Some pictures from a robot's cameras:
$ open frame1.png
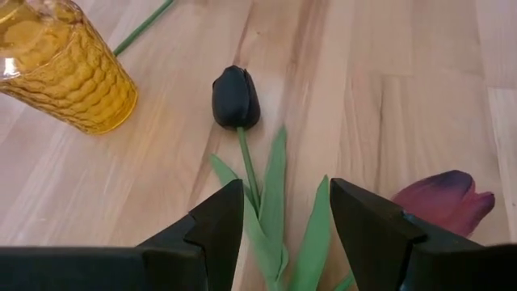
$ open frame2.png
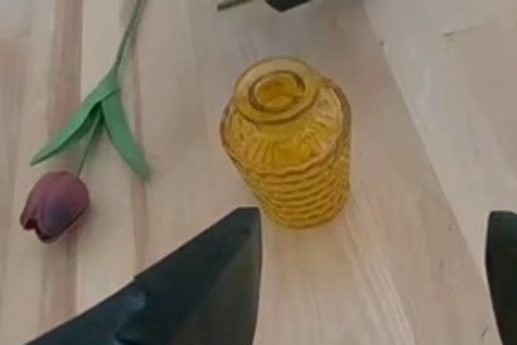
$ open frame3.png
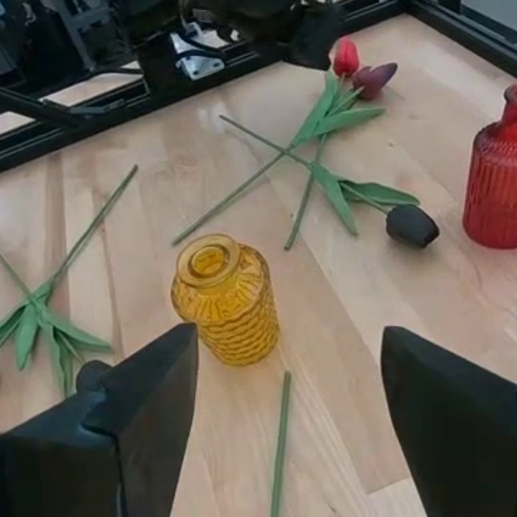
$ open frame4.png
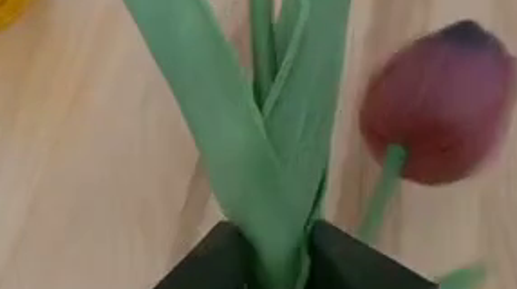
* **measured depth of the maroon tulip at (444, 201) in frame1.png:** 124 mm
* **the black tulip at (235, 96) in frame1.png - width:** 31 mm
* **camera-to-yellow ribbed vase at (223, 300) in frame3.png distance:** 308 mm
